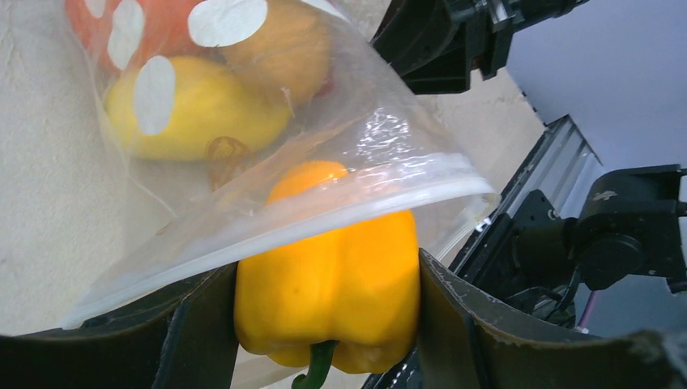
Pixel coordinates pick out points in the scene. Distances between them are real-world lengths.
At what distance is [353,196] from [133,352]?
65mm

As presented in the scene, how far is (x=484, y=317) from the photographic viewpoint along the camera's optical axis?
7.6cm

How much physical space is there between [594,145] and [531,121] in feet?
0.46

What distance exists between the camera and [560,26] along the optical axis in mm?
491

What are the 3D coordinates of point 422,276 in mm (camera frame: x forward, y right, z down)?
(116, 25, 27)

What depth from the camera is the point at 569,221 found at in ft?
1.09

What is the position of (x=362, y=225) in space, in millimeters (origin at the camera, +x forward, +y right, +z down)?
(115, 5, 10)

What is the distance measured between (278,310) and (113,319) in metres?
0.04

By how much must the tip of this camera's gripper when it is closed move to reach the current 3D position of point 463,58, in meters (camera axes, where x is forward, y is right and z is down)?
(0.081, 0.084, -0.115)

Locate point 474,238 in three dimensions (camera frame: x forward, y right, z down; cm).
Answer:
(36.8, 13.3, 4.5)

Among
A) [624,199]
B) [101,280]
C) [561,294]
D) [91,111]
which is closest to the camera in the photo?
[101,280]

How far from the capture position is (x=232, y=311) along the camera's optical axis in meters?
0.12

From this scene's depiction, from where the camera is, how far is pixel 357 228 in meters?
0.11

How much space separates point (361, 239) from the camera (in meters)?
0.11

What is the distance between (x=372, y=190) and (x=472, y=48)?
15.2cm

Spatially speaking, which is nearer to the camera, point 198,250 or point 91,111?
point 198,250

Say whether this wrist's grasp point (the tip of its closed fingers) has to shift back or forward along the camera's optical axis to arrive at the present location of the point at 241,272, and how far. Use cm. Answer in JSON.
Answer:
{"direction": "back", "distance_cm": 3.6}

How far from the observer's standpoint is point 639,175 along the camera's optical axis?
0.29m

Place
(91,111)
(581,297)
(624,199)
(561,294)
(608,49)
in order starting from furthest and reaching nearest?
(608,49)
(581,297)
(561,294)
(624,199)
(91,111)

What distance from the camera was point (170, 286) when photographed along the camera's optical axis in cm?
9.6

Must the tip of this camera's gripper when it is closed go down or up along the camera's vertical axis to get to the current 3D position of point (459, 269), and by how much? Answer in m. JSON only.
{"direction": "down", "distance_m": 0.048}

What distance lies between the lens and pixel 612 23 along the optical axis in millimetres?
455

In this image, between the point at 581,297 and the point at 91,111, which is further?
the point at 581,297

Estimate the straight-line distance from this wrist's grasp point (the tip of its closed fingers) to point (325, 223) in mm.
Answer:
52

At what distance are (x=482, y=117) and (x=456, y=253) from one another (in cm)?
19.1

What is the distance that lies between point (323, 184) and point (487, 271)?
0.29 meters

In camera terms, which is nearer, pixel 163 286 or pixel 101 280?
pixel 163 286
